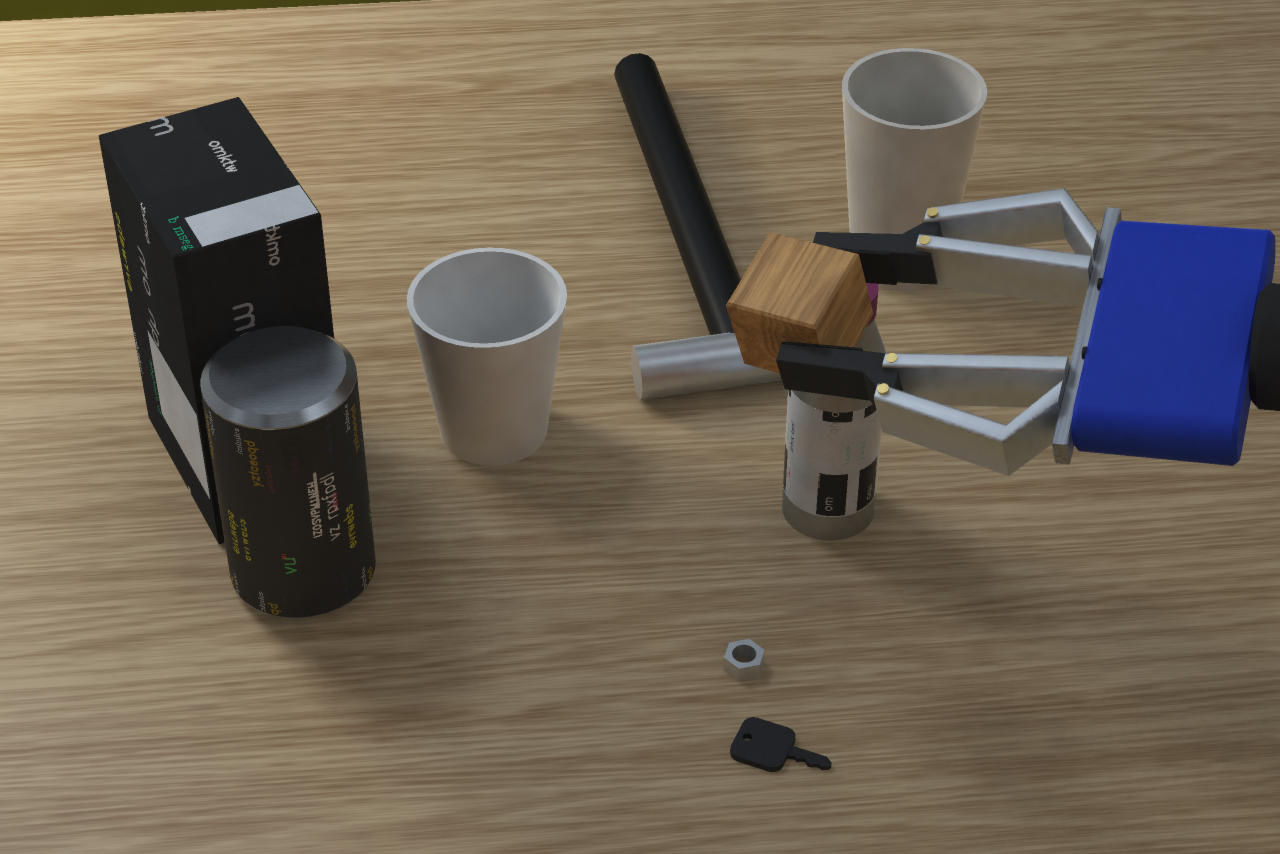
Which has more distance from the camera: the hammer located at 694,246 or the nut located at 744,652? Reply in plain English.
The hammer is farther.
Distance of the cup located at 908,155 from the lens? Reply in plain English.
Roughly 47.3 inches from the viewpoint.
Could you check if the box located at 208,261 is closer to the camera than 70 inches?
Yes
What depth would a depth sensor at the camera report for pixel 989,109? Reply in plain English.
The camera is 54.9 inches from pixel 989,109.
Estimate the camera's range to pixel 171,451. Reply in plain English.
That's 45.8 inches.
